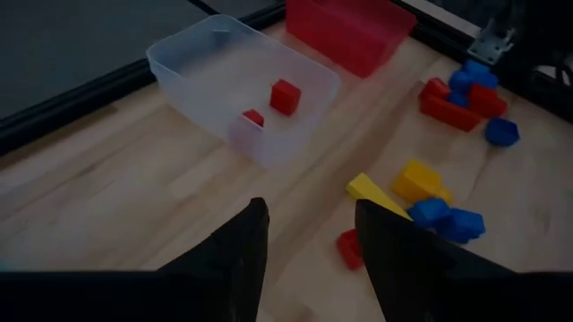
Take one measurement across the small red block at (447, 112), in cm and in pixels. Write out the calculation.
True span ≈ 8.2 cm
Opposite edges: (420, 101), (476, 124)
Apparent span = √((476 - 420)² + (124 - 101)²) = 61 px
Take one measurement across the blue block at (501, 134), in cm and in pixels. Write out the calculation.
True span ≈ 4.0 cm
Opposite edges: (498, 146), (507, 120)
Apparent span = √((507 - 498)² + (146 - 120)²) = 28 px
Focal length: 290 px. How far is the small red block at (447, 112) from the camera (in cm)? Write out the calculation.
Depth = focal length × true span / apparent span = 290 × 8.2 / 61 = 39.0 cm
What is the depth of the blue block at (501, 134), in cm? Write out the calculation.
Depth = focal length × true span / apparent span = 290 × 4.0 / 28 = 41.4 cm
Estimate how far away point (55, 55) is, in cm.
151.0
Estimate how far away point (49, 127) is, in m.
0.29
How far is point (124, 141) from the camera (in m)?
0.31
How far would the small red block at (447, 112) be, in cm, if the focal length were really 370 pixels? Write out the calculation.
Depth = focal length × true span / apparent span = 370 × 8.2 / 61 = 49.7 cm
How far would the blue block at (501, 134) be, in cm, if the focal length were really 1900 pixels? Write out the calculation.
Depth = focal length × true span / apparent span = 1900 × 4.0 / 28 = 271.4 cm
